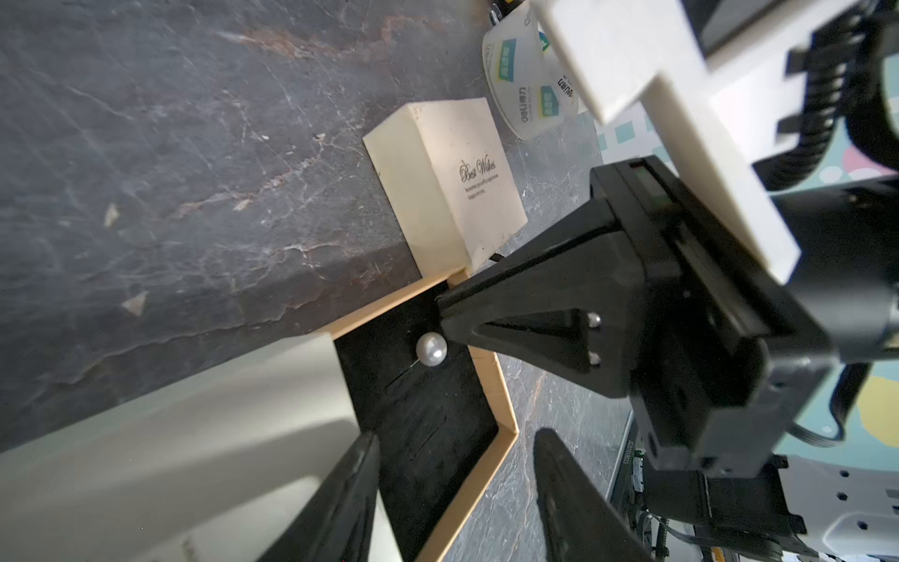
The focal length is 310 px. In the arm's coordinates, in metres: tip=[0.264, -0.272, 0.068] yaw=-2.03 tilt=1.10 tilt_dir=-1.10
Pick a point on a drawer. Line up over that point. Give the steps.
Drawer: pixel (429, 412)
Going straight down, the gripper lands at: (381, 438)
Error right in the picture ≈ 0.026 m
Error up in the picture ≈ 0.007 m
Picture right, in the arm's axes = (cos(yaw), sin(yaw)) = (cos(-2.03), sin(-2.03)) = (-0.443, -0.896)
Picture up, in the arm's axes = (-sin(yaw), cos(yaw)) = (0.896, -0.443)
Move = error right · picture right + error up · picture up = 0.026 · (-0.443, -0.896) + 0.007 · (0.896, -0.443) = (-0.005, -0.026) m
Target = tip + move = (0.264, -0.272) + (-0.005, -0.026) = (0.259, -0.298) m
Length of the move = √((-0.005)² + (-0.026)²) = 0.026 m
Lined up to begin with (within 0.02 m)? 0.026 ≥ 0.02, so no
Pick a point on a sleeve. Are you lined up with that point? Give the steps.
Sleeve: pixel (194, 428)
Going straight down, the gripper lands at: (381, 438)
Error right in the picture ≈ -0.060 m
Error up in the picture ≈ 0.009 m
Picture right, in the arm's axes = (cos(yaw), sin(yaw)) = (cos(-2.03), sin(-2.03)) = (-0.443, -0.896)
Picture up, in the arm's axes = (-sin(yaw), cos(yaw)) = (0.896, -0.443)
Move = error right · picture right + error up · picture up = -0.060 · (-0.443, -0.896) + 0.009 · (0.896, -0.443) = (0.035, 0.050) m
Target = tip + move = (0.264, -0.272) + (0.035, 0.050) = (0.299, -0.222) m
Length of the move = √(0.035² + 0.050²) = 0.061 m
Lined up (within 0.02 m)? 0.061 ≥ 0.02, so no
